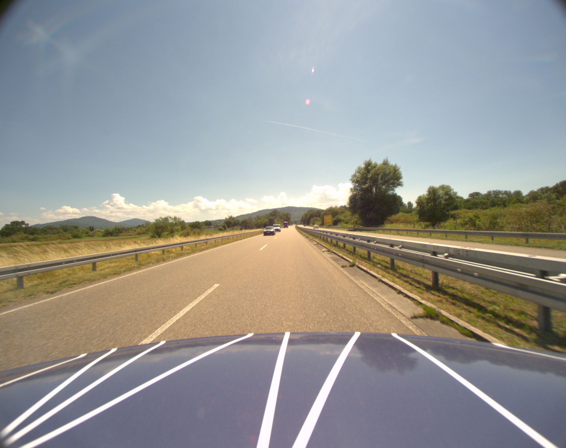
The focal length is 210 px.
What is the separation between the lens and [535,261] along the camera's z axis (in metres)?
7.93

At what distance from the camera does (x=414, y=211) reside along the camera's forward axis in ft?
176

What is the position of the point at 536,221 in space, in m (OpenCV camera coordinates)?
(23.18, -0.19, 18.37)

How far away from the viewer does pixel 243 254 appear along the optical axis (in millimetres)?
12484

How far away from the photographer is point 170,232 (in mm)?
51229

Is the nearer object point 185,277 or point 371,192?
point 185,277

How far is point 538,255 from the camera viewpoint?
366 inches

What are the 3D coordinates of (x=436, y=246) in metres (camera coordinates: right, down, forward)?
(10.28, 1.52, 13.55)

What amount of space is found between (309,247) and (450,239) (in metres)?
11.8

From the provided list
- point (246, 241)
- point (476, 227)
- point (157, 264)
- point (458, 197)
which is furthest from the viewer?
point (458, 197)

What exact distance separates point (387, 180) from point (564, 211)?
2686 cm

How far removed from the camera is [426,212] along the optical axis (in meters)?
49.5

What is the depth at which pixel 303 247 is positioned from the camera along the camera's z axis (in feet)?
51.4

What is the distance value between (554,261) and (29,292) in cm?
1748

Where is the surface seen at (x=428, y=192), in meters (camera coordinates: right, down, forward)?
(35.57, -7.64, 50.01)

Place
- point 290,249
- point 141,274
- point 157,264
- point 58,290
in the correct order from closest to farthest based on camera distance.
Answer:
point 58,290
point 141,274
point 157,264
point 290,249

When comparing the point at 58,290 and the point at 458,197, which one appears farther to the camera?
the point at 458,197

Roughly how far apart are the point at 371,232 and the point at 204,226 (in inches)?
1389

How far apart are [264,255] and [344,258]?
4.52 m

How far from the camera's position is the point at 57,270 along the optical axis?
6.30m

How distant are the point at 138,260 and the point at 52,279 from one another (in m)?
2.73

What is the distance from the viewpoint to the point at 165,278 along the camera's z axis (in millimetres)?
7098

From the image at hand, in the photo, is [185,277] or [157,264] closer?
[185,277]
